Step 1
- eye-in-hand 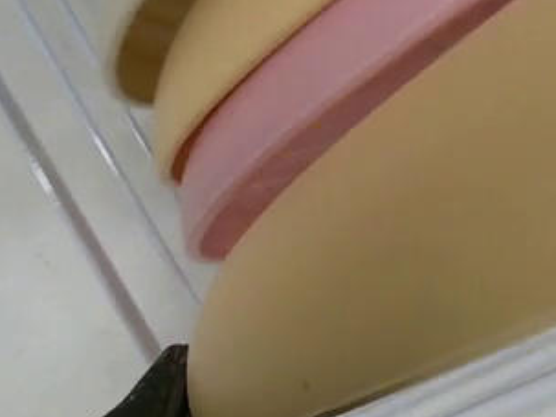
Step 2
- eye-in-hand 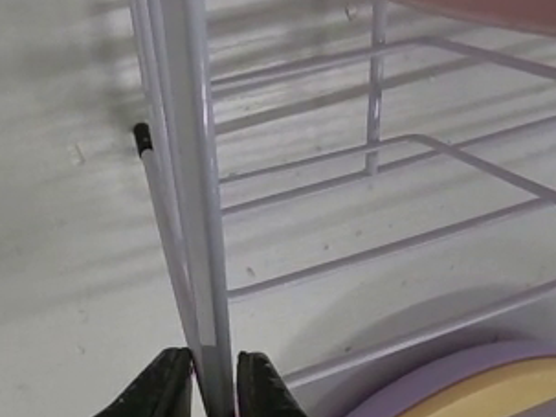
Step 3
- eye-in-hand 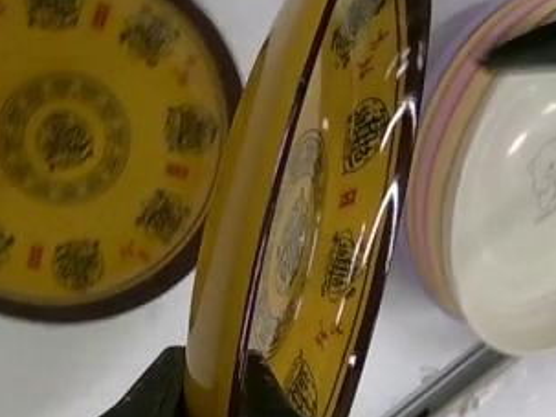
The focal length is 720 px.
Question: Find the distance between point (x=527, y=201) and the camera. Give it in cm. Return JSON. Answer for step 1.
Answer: {"estimate_cm": 6.8}

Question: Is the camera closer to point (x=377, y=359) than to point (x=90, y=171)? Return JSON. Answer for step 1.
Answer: {"estimate": true}

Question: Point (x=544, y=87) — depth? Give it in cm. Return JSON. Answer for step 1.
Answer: {"estimate_cm": 6.9}

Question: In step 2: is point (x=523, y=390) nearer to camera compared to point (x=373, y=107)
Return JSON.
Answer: {"estimate": false}

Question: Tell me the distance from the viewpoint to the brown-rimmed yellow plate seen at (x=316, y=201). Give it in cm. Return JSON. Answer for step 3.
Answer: {"estimate_cm": 19.8}

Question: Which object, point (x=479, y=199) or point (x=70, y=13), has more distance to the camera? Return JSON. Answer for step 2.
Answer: {"estimate": "point (x=479, y=199)"}

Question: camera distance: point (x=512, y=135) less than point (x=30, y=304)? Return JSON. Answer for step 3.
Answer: {"estimate": false}

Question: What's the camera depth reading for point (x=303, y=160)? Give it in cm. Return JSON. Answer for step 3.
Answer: {"estimate_cm": 18.5}

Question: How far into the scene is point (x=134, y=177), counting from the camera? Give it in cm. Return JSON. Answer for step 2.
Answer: {"estimate_cm": 21.4}

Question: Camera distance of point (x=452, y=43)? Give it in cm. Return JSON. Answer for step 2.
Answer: {"estimate_cm": 23.3}

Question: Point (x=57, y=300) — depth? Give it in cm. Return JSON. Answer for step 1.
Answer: {"estimate_cm": 32.7}

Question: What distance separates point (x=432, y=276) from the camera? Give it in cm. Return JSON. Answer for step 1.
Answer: {"estimate_cm": 7.4}

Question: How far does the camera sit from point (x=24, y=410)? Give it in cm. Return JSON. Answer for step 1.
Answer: {"estimate_cm": 33.8}

